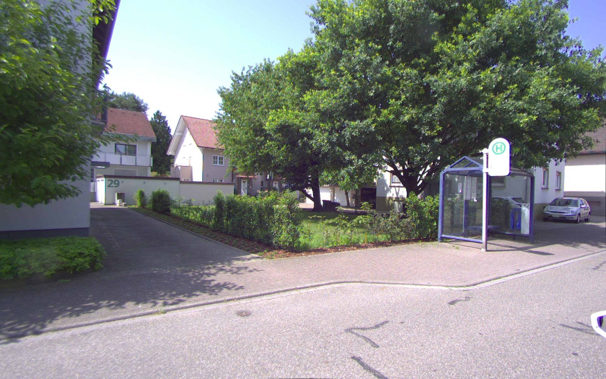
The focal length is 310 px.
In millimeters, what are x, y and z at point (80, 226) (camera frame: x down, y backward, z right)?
(786, -7320, -5285)

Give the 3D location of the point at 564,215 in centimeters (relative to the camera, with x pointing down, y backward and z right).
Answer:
(134, -1828, 1522)

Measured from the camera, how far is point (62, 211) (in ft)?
23.4

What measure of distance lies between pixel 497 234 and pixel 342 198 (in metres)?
28.5

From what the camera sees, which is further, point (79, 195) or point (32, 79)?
point (79, 195)

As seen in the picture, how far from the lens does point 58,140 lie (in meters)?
5.41

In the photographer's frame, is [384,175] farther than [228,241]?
Yes

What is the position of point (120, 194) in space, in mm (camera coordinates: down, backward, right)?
(212, -25333, -15099)

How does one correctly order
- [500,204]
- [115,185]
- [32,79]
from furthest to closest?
[115,185], [500,204], [32,79]

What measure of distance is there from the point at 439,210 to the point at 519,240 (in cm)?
307

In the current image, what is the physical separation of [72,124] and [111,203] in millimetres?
20472

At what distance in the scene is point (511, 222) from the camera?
424 inches

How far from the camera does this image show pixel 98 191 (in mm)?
27787

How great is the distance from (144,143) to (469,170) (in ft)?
112

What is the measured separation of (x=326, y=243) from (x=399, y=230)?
2.58 meters

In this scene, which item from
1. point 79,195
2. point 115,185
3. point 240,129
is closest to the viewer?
point 79,195

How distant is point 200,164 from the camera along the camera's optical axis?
3724 cm

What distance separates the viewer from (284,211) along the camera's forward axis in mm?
7529

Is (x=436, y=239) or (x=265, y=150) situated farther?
(x=265, y=150)

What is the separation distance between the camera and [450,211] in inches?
444

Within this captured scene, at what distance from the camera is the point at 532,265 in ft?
22.9

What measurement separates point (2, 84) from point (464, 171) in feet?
36.8

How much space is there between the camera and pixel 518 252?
831cm
